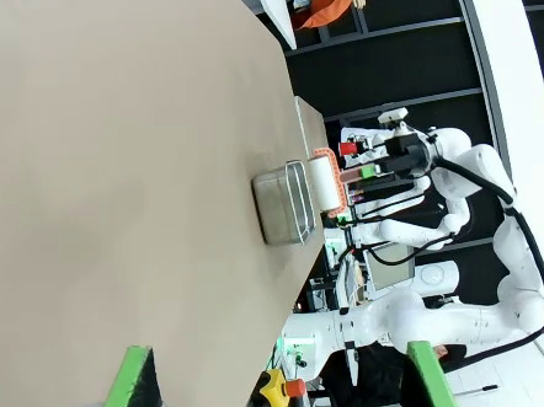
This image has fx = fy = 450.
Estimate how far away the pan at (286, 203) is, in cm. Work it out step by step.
Actual size ~ 10.8 cm
Edges: (275, 170), (294, 244)
Apparent size = sqrt((294 - 275)**2 + (244 - 170)**2) = 76 px
Distance = focal length * actual size / apparent size = 450 * 10.8 / 76 = 63.9 cm
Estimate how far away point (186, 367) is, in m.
0.359
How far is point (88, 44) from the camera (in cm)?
29.6
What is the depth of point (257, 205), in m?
0.663
